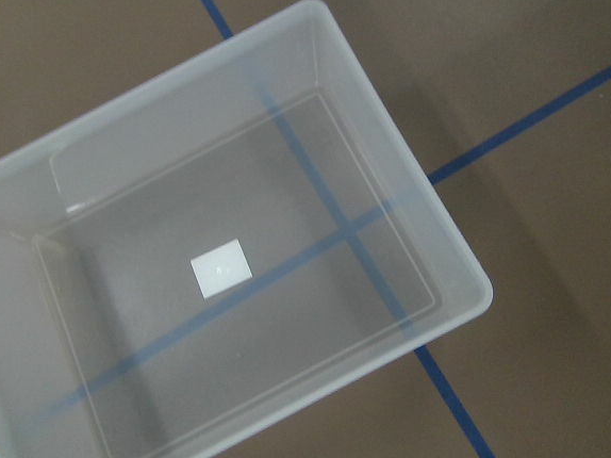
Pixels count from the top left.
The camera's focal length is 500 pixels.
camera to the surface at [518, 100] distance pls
About 426 mm.

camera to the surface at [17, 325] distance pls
About 377 mm.

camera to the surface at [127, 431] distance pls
About 396 mm.

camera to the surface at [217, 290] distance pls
About 414 mm.

